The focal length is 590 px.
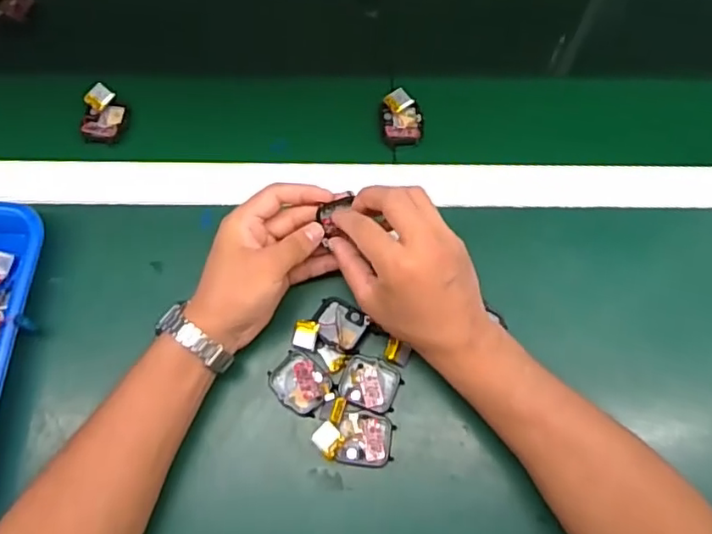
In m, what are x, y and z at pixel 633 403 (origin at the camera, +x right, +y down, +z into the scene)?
(0.217, 0.107, 0.456)

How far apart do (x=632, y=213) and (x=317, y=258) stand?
0.27 metres

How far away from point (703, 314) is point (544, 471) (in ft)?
0.65

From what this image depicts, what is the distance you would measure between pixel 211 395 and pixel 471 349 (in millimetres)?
199

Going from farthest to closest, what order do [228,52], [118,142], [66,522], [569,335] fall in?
[228,52] → [118,142] → [569,335] → [66,522]

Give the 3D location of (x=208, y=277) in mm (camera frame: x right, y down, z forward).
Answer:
(-106, 8, 422)

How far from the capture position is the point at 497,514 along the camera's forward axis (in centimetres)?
42.0

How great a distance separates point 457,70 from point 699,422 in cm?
93.4

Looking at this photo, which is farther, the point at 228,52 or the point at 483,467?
the point at 228,52

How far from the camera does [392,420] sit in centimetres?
44.8

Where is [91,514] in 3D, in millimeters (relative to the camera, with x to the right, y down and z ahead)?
(-167, 157, 371)

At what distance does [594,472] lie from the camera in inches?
14.73

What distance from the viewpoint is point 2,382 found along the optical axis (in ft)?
1.42

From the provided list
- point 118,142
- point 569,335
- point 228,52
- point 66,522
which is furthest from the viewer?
point 228,52

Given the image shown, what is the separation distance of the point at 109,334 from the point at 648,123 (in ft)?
1.97

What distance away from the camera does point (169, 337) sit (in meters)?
0.41

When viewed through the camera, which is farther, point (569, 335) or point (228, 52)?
point (228, 52)

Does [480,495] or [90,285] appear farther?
[90,285]

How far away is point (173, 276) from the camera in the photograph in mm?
491

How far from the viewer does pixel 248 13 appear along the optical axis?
1041mm

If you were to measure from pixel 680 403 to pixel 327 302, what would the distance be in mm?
289

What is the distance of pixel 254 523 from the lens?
1.372ft

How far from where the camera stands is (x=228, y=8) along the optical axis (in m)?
1.04
